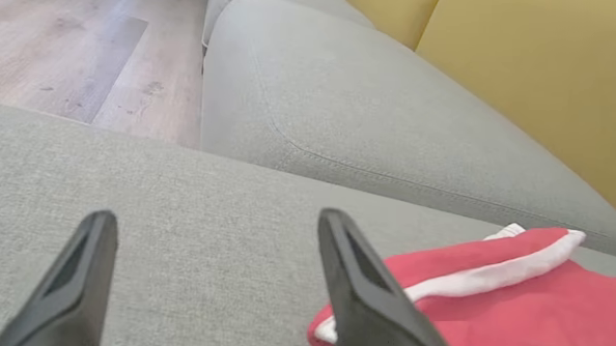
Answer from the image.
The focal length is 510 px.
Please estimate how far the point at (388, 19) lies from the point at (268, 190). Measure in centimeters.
165.3 cm.
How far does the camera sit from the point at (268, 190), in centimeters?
37.3 cm.
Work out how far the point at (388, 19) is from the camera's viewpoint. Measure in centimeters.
189.7 cm.
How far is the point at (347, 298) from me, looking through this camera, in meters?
0.086 m.
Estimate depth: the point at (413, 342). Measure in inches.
3.0 in.
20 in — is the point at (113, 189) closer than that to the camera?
Yes.
